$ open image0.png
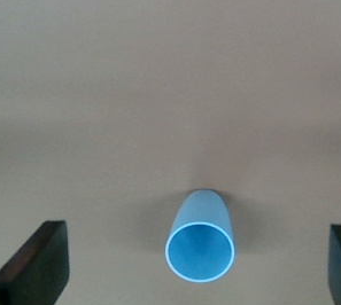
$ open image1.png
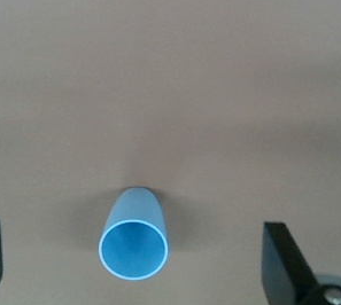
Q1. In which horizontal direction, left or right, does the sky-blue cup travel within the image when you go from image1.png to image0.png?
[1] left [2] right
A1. [2] right

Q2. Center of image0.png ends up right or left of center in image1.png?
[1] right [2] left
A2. [2] left

